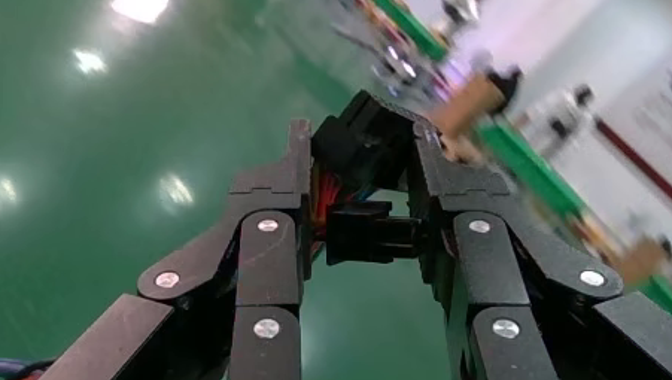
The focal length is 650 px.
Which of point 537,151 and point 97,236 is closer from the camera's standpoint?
point 97,236

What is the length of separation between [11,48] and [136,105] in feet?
1.995

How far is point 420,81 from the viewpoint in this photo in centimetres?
782.4

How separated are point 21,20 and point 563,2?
24.091 ft

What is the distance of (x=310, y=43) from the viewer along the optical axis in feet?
20.069

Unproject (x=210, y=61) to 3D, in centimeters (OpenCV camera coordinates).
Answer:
(-79.4, -81.3, 404.6)

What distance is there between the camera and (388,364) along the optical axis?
305.0 cm

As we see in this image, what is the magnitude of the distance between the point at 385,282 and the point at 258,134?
1111 millimetres

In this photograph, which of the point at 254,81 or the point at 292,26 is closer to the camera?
the point at 254,81

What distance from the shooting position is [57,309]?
6.237 feet

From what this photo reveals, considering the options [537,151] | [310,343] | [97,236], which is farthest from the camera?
[537,151]

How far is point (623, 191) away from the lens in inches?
323.19

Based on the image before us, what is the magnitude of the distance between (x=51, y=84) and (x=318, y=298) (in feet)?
4.853

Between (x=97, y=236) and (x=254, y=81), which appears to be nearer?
(x=97, y=236)

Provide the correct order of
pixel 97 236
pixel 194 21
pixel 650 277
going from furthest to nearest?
1. pixel 650 277
2. pixel 194 21
3. pixel 97 236

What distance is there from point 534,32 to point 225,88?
5922 mm

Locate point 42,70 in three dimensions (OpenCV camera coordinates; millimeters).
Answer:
(-1229, -499, 2649)

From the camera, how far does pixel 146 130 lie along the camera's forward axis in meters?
2.926

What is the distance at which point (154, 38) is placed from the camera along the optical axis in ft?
12.018

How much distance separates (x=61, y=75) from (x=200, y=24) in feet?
5.868

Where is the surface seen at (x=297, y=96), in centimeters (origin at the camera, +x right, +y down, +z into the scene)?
(-29.2, -70.3, 479.7)

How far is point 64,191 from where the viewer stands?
225.8 centimetres

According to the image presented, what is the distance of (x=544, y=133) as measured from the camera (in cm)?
733.0
